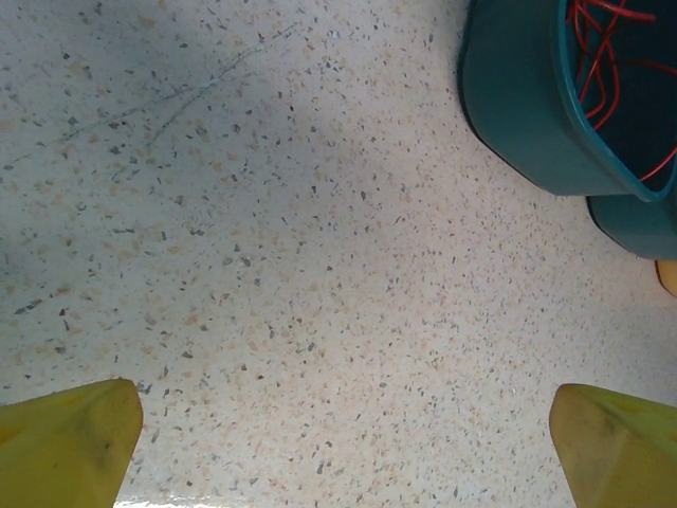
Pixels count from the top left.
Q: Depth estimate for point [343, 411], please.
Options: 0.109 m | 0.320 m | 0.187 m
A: 0.187 m
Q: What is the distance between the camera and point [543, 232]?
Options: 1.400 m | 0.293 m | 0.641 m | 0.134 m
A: 0.293 m
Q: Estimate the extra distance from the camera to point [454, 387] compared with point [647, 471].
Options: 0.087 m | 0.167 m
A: 0.167 m
